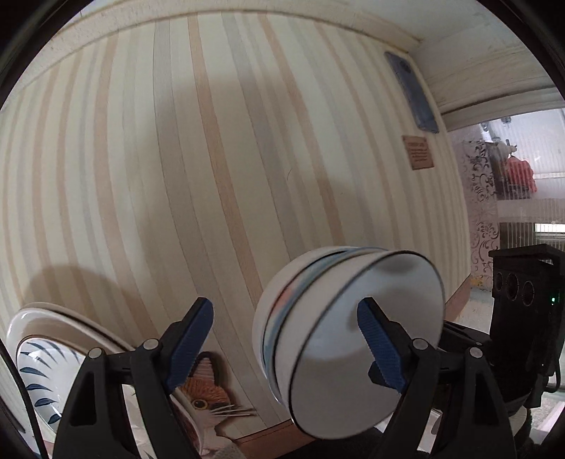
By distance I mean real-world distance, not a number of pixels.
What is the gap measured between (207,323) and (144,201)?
0.117 m

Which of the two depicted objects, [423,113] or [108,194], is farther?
[423,113]

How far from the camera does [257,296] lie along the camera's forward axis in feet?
0.619

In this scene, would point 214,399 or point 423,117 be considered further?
point 423,117

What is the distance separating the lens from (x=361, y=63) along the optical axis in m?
0.231

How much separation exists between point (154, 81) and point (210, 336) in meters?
0.252

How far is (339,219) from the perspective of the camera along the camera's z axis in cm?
22.1

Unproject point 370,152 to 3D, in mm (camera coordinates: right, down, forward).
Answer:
(102, -102, 235)

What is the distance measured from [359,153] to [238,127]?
0.138 m

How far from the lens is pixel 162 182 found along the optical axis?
155 millimetres

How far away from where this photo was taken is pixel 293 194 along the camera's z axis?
200mm

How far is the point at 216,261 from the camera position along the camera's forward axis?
0.175 m

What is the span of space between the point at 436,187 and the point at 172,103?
15.14 inches

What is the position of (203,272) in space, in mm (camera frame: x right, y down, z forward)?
(-69, 29, 171)

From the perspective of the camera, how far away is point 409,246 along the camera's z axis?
0.267 metres

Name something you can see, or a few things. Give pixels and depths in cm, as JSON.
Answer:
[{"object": "blue phone", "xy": [413, 92], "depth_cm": 26.7}, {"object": "striped tablecloth", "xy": [211, 159], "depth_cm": 17.0}, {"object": "small brown card", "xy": [418, 152], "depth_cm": 27.3}]

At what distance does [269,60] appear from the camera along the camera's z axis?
183 mm
